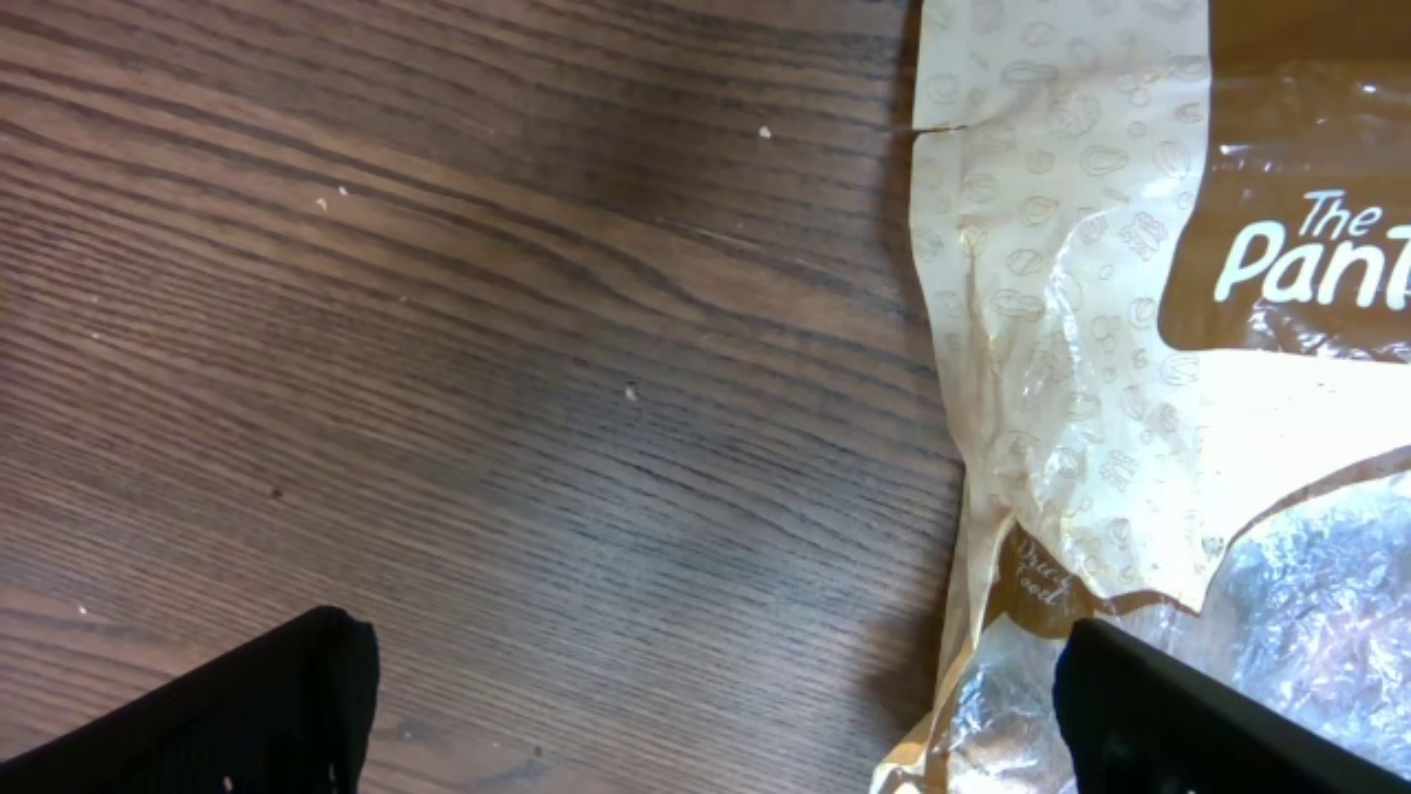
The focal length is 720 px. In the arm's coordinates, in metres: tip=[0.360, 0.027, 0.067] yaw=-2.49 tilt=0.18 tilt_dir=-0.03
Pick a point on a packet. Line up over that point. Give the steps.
Packet: pixel (1162, 210)
Going straight down, the gripper lands at: (747, 436)
Offset right in the image ≈ 0.067 m
Offset up in the image ≈ 0.055 m
Image right, in the arm's axes = (cos(yaw), sin(yaw)) = (cos(-2.49), sin(-2.49)) = (-0.795, -0.606)
Image up, in the arm's axes = (-sin(yaw), cos(yaw)) = (0.606, -0.795)
Move = offset right × image right + offset up × image up = 0.067 × (-0.795, -0.606) + 0.055 × (0.606, -0.795) = (-0.020, -0.084) m
Target = tip + move = (0.360, 0.027) + (-0.020, -0.084) = (0.340, -0.057) m
Distance to move = √((-0.020)² + (-0.084)²) = 0.086 m
Lined up to begin with (within 0.02 m)? 0.086 ≥ 0.02, so no
